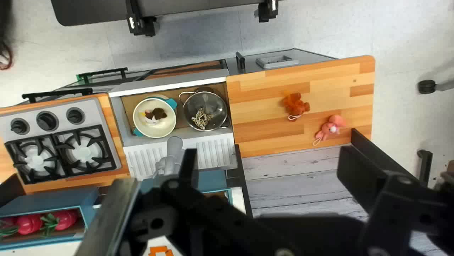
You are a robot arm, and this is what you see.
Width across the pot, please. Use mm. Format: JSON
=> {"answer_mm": 122}
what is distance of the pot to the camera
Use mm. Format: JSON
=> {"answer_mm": 785}
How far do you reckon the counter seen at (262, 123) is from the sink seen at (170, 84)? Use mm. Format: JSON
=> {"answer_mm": 276}
